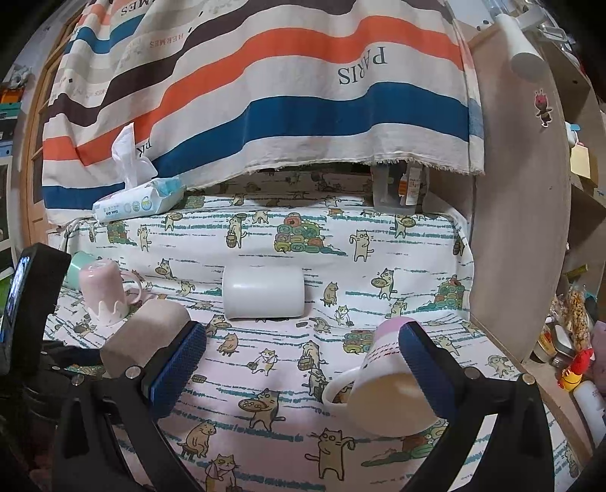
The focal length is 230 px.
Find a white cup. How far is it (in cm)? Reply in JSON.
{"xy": [253, 291], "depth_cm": 30.1}
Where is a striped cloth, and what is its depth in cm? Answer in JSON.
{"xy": [226, 89], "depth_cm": 32.2}
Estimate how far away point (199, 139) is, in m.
0.376
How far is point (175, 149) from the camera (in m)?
0.396
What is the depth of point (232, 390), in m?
0.198
